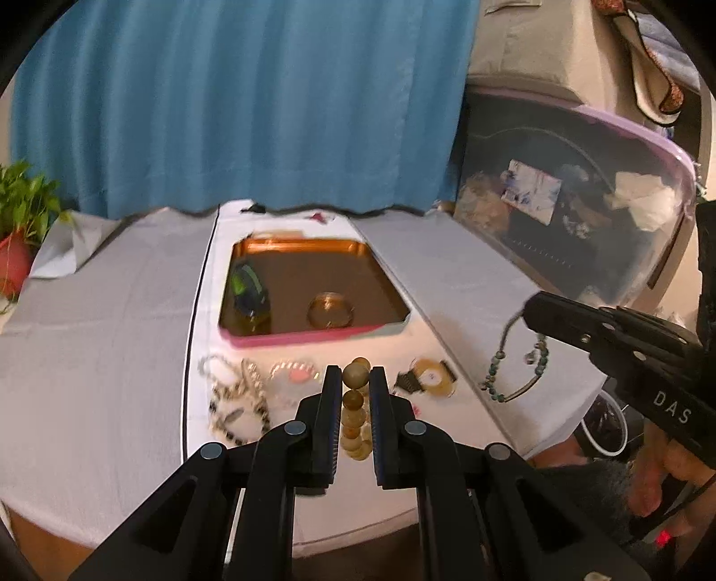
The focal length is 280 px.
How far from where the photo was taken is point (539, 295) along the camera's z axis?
123 mm

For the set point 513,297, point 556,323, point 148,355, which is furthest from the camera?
point 513,297

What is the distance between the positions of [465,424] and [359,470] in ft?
0.414

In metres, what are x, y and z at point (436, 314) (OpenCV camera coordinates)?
(0.123, 0.018, 0.408)

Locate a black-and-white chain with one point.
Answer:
(237,402)

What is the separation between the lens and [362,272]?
0.478 metres

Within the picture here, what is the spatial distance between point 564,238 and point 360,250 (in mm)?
444

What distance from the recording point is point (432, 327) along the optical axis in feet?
1.259

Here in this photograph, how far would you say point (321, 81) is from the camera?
1.465 ft

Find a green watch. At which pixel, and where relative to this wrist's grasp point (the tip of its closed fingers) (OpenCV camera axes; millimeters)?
[251, 291], offset (-128, -50, 190)

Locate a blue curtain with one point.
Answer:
(251, 103)

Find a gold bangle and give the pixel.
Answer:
[330,309]

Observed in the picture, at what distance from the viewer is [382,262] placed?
0.517 meters

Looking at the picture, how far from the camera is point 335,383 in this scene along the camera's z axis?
10.6cm

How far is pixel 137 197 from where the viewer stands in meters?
0.483

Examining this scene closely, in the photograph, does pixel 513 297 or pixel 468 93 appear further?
pixel 468 93

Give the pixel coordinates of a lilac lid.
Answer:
[632, 128]

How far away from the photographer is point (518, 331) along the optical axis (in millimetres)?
401

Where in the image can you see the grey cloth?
(99, 322)

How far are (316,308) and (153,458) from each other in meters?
0.280

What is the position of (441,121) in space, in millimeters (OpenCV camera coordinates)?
(221, -469, 571)

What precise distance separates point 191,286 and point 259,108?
425mm

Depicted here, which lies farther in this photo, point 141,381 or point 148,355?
point 148,355
